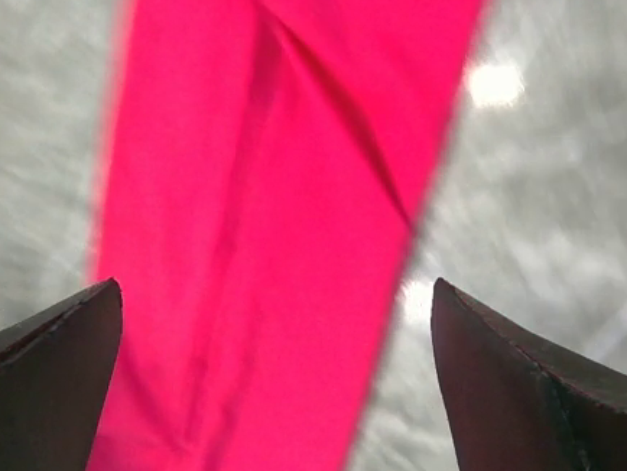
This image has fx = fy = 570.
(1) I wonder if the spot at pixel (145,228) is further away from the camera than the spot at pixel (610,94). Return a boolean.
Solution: true
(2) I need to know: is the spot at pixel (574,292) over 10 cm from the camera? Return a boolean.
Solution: true
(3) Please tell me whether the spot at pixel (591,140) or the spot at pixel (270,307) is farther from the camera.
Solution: The spot at pixel (270,307) is deeper.
